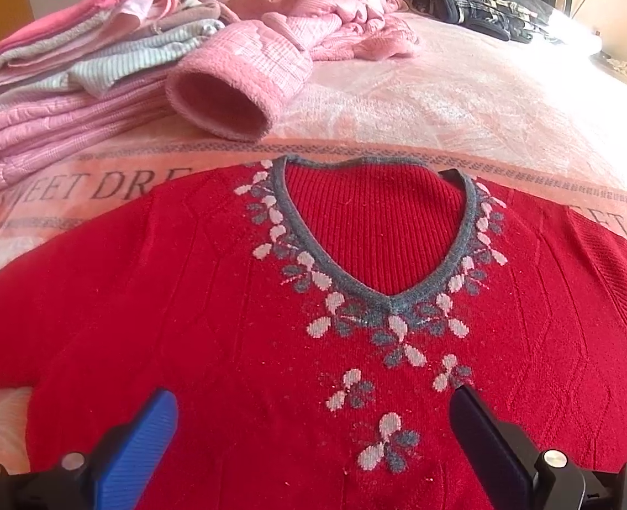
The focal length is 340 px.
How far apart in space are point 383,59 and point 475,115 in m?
0.21

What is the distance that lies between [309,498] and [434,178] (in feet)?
0.77

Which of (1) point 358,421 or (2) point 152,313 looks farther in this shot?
(2) point 152,313

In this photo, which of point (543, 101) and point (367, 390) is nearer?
point (367, 390)

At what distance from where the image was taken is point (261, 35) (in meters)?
0.34

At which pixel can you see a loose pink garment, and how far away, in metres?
[291,42], 0.385 metres

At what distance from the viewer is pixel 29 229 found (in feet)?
0.86

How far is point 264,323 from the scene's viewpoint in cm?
19.0

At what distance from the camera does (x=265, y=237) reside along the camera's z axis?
0.23 m

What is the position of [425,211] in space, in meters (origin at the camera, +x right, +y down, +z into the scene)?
(0.084, -0.034, 0.244)

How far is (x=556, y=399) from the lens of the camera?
14.8cm

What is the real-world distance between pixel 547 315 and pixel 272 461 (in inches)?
7.50

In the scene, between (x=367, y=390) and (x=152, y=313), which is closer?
(x=367, y=390)

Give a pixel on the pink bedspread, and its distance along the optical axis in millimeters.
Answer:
[452,103], 389 millimeters

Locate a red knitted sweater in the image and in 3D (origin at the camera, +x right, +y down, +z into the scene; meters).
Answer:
(214, 302), at (-0.061, 0.029, 0.202)

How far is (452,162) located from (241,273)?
0.22 m

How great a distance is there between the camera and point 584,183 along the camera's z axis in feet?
0.97

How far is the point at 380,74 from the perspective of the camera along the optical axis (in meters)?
0.45

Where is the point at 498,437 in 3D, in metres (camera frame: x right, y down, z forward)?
(0.051, 0.048, 0.073)

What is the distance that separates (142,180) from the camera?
0.29m
